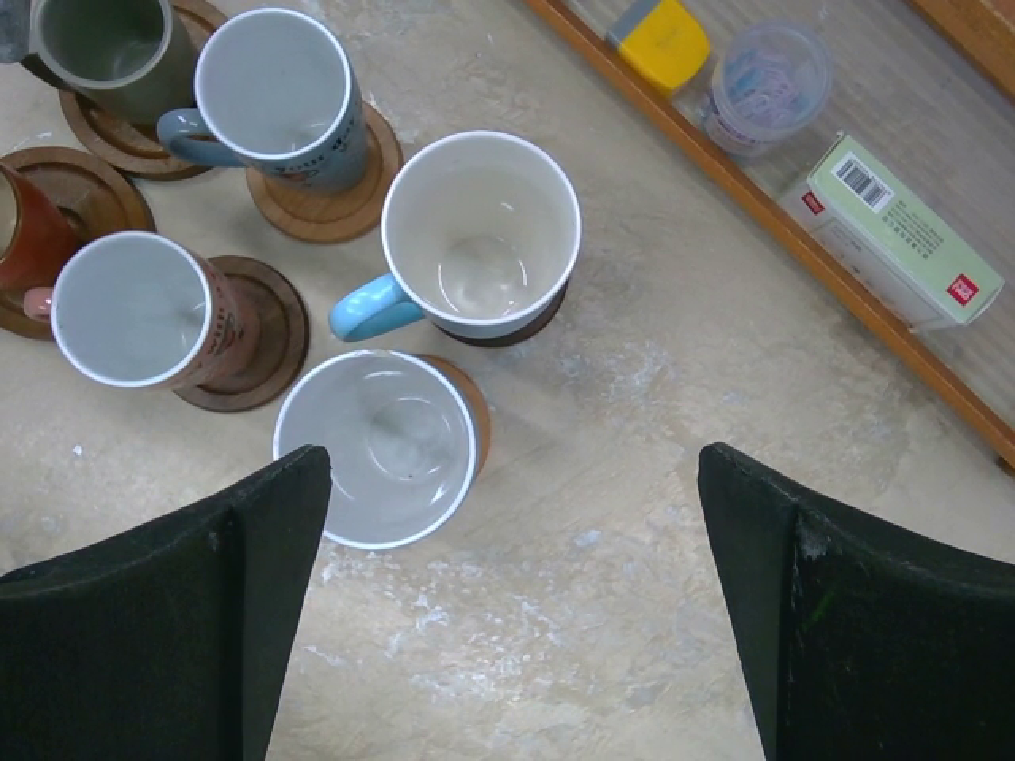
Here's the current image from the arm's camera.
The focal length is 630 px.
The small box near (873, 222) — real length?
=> The maximum extent of the small box near (873, 222) is roughly 11.3 cm.
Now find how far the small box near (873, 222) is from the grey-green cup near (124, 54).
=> A straight line from the grey-green cup near (124, 54) to the small box near (873, 222) would be 41.9 cm long.
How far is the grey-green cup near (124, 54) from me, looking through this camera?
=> Seen from the camera, the grey-green cup near (124, 54) lies at a depth of 34.7 cm.
